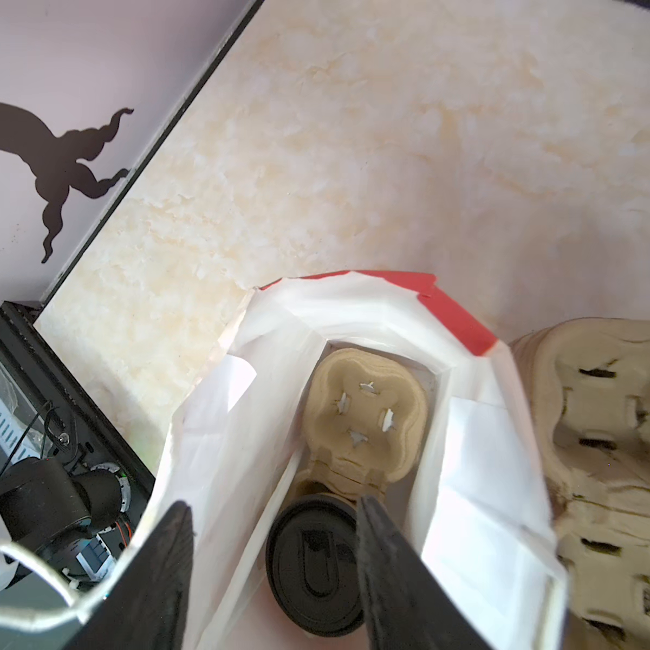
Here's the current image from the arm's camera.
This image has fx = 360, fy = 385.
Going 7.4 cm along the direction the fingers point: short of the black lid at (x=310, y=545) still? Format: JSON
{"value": true}
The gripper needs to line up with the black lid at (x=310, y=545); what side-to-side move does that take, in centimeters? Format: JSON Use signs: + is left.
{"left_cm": -2.7}
